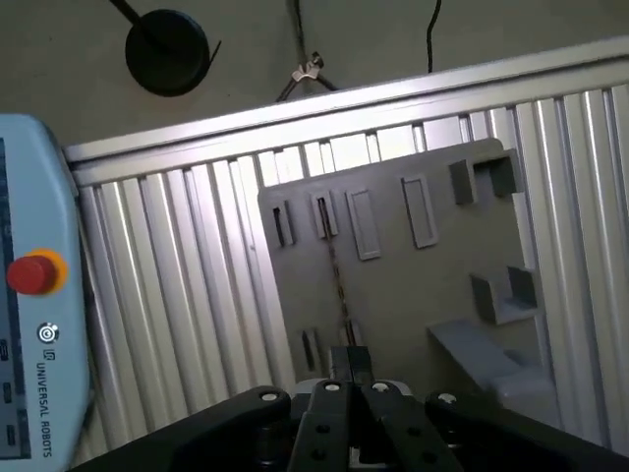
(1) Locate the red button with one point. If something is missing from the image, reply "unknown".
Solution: [31, 271]
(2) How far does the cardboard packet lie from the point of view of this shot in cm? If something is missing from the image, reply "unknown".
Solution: unknown
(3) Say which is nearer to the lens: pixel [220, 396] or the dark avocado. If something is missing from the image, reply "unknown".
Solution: unknown
